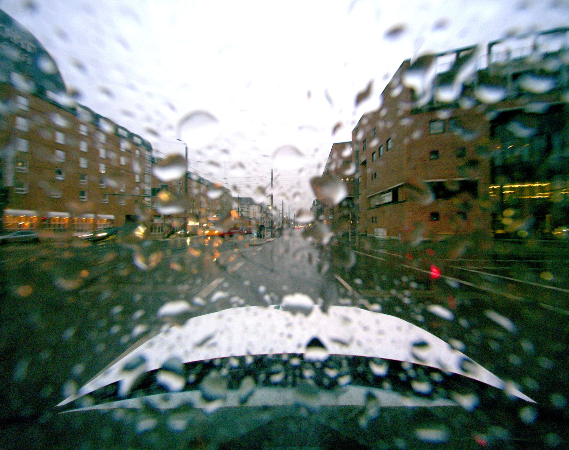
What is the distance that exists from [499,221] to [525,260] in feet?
13.5

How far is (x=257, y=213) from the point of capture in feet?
58.5

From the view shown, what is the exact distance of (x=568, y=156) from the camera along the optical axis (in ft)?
60.8

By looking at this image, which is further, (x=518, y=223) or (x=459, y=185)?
(x=459, y=185)

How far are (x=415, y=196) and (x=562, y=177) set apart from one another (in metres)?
16.0

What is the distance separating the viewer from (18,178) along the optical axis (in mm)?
27816

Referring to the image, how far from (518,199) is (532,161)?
138 inches

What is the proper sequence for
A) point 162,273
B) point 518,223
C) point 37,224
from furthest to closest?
point 37,224 > point 518,223 > point 162,273

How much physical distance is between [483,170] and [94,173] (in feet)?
187

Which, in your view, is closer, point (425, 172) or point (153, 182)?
point (425, 172)

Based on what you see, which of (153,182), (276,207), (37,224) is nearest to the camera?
(276,207)

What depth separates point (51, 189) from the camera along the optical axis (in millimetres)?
31342

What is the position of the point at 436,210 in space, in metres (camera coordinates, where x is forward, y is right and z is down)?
(22.89, 15.91, -1.38)

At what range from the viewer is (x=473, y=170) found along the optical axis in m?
21.9

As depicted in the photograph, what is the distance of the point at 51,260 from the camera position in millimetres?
9571

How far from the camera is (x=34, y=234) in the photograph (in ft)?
78.4

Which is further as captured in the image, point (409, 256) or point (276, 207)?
point (409, 256)

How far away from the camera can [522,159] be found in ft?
66.5

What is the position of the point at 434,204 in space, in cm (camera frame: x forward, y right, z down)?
(2294, 1571, -207)

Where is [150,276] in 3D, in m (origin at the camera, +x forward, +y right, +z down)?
(6.41, -4.17, 1.58)

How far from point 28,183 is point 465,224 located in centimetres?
5435

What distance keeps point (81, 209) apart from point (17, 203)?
26.7ft

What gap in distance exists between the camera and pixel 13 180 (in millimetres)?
26605
